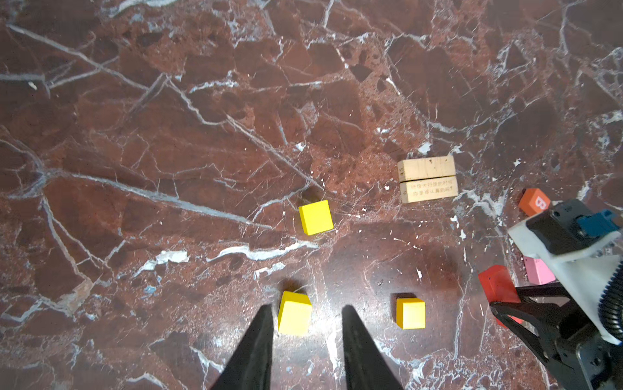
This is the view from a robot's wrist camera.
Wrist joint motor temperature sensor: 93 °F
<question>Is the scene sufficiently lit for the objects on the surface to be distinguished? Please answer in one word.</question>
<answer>Yes</answer>
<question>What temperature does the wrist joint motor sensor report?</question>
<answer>The wrist joint motor sensor reports a temperature of 93 °F.</answer>
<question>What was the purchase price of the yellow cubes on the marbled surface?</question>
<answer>The price of the yellow cubes cannot be determined from the photograph.</answer>
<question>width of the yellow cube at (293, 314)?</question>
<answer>roughly 3.4 centimeters</answer>
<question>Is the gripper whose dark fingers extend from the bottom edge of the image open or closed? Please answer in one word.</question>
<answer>Open</answer>
